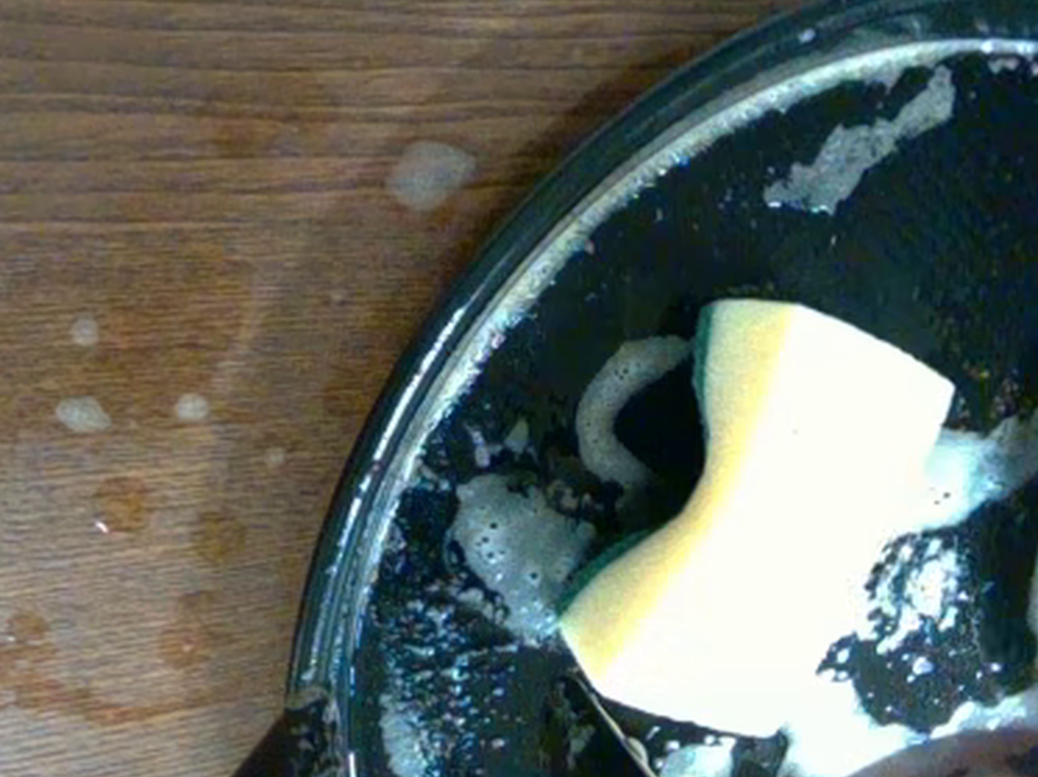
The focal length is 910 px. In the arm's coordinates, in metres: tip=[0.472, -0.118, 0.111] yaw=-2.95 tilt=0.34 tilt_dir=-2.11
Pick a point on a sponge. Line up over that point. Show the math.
Sponge: pixel (708, 614)
Going straight down, the gripper lands at: (333, 472)
Error right in the picture ≈ 0.078 m
Error up in the picture ≈ -0.030 m
Picture right, in the arm's axes = (cos(yaw), sin(yaw)) = (cos(-2.95), sin(-2.95)) = (-0.982, -0.190)
Picture up, in the arm's axes = (-sin(yaw), cos(yaw)) = (0.190, -0.982)
Move = error right × picture right + error up × picture up = 0.078 × (-0.982, -0.190) + (-0.030) × (0.190, -0.982) = (-0.082, 0.015) m
Goal = tip + move = (0.472, -0.118) + (-0.082, 0.015) = (0.390, -0.103) m
Distance to move = √((-0.082)² + 0.015²) = 0.083 m
Lined up before the move (within 0.02 m)? 0.083 ≥ 0.02, so no
